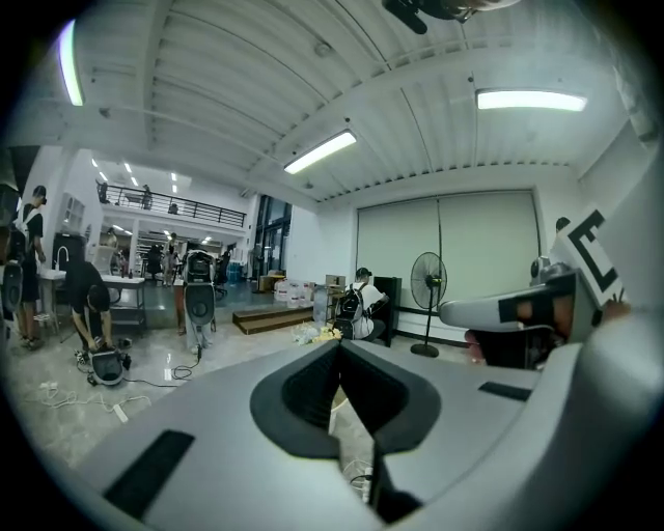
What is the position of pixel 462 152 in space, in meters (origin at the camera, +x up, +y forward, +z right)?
(1.598, 1.573, 1.857)

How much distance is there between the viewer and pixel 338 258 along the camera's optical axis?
11.549ft

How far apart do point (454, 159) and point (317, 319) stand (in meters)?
3.712

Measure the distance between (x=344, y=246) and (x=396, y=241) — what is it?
43.86 inches

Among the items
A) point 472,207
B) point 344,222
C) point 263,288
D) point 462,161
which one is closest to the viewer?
point 462,161

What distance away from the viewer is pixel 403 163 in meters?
2.120

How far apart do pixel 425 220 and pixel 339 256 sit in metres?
1.917

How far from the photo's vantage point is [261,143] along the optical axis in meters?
1.802

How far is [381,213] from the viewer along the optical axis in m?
3.121

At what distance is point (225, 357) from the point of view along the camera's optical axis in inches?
55.37

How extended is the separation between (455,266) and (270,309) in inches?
136.77

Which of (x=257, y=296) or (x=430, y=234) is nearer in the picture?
(x=430, y=234)

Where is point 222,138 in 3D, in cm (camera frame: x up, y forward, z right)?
(176.3, 155.9, -154.9)

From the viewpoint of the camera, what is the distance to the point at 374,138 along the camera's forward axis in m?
1.698

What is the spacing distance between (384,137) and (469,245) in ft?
6.896

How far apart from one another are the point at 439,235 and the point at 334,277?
2.239m

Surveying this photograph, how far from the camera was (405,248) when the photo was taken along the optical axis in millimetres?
2787

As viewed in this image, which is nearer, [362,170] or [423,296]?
[423,296]

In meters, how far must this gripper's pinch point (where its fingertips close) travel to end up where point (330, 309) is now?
2.776

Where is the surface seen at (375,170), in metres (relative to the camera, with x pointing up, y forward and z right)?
(1.623, 2.433, 0.729)

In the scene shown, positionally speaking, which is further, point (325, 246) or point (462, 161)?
point (325, 246)

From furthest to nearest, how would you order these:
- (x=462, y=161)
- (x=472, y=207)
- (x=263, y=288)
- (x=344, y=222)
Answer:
(x=263, y=288) > (x=344, y=222) > (x=472, y=207) > (x=462, y=161)

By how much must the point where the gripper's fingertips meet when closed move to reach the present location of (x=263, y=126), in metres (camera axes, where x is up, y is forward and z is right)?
(1.790, 1.374, -0.888)

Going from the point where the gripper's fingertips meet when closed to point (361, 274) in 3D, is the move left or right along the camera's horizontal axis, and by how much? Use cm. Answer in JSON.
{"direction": "right", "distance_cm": 39.4}

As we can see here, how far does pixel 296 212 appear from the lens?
460.4 cm

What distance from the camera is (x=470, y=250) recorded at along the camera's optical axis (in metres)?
2.057

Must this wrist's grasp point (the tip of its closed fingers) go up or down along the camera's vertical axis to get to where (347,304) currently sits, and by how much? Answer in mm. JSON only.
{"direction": "down", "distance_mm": 460}
